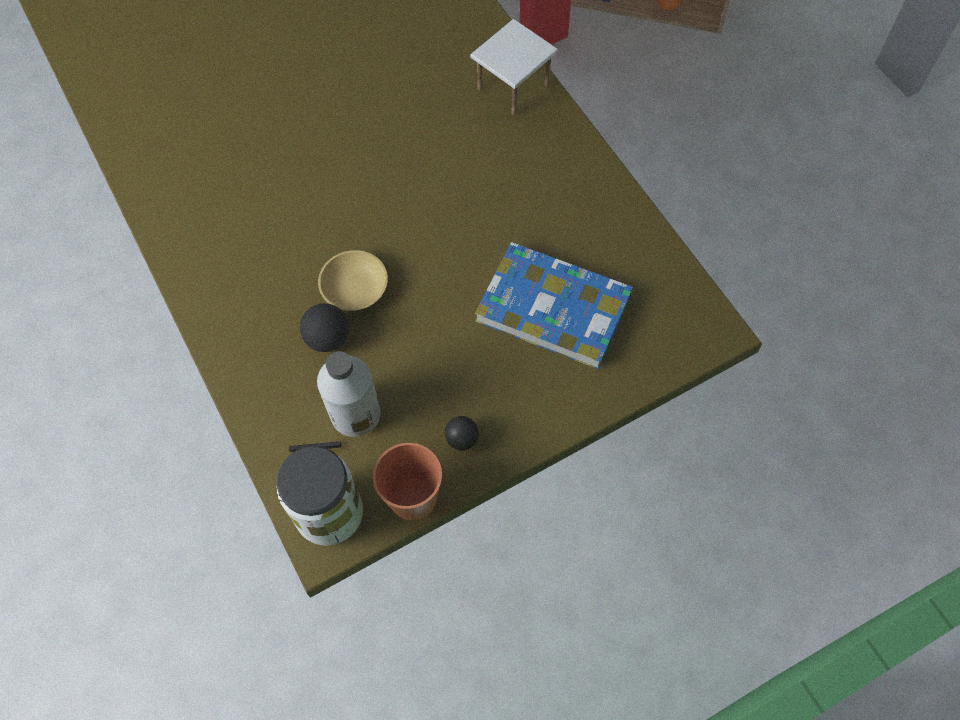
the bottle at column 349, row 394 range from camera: 1.16 m
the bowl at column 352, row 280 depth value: 1.36 m
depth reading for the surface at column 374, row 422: 1.26 m
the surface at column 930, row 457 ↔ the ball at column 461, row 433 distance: 1.30 m
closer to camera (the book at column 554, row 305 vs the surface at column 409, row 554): the book at column 554, row 305
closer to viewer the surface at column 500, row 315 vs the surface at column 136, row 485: the surface at column 500, row 315
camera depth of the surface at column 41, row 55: 2.61 m
